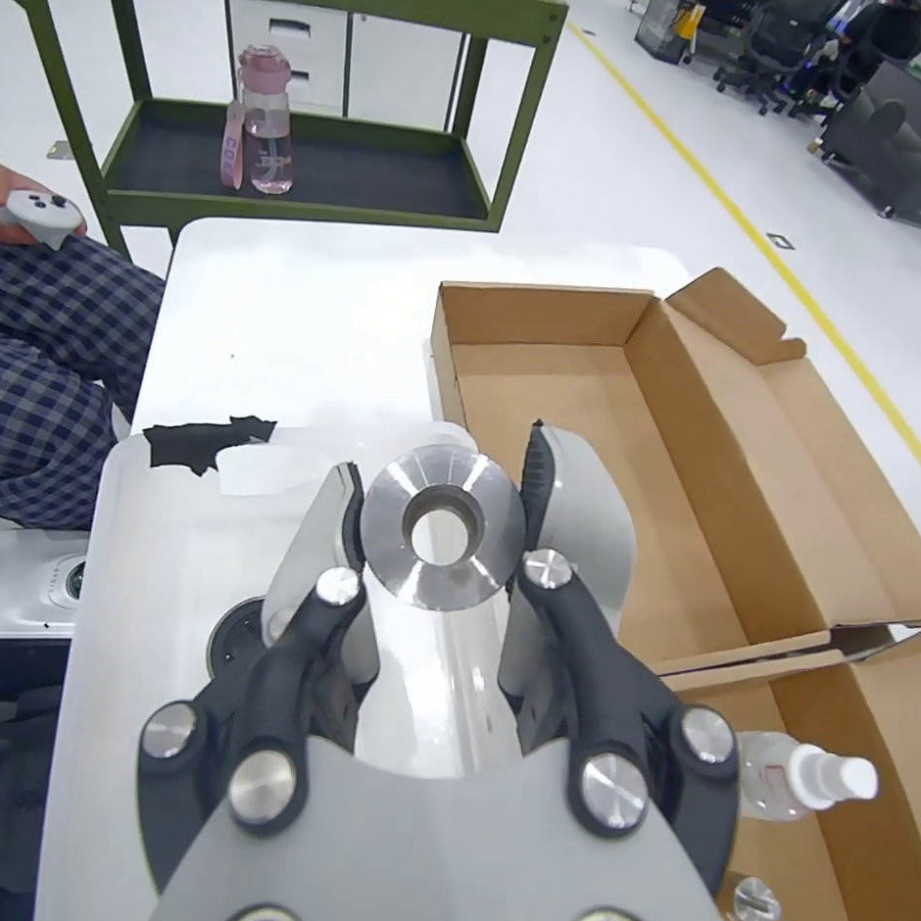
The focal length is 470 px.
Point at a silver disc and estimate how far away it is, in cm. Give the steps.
Position in the image: (456, 479)
Edge pixels: (443, 444), (443, 610)
Size in the image = 610 - 444 = 166 px
Actual size ≈ 3.9 cm
Depth = focal length × actual size / size in the image = 470 × 3.9 / 166 = 11.0 cm
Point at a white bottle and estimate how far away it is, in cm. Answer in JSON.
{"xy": [786, 777], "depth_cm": 19.4}
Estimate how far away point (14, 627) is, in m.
0.468
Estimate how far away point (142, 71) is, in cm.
83.3
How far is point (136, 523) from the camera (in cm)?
25.2
